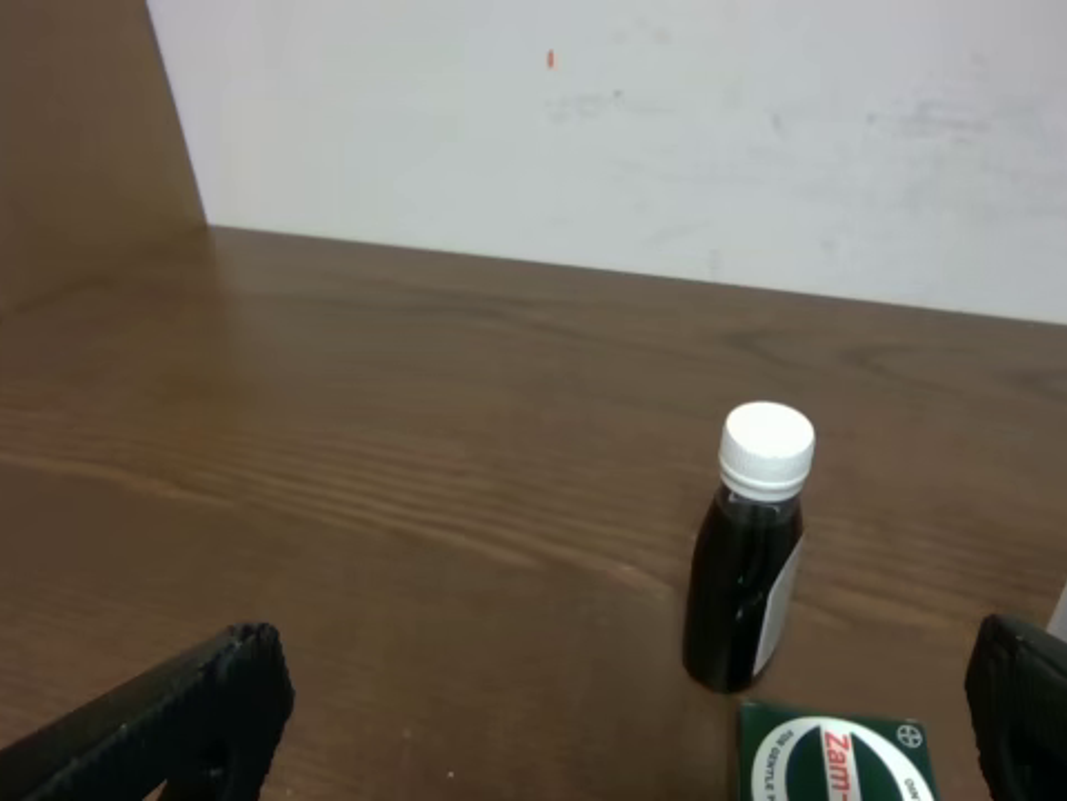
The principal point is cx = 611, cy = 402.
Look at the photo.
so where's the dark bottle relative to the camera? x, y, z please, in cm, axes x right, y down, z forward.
(4.7, 4.3, 24.2)
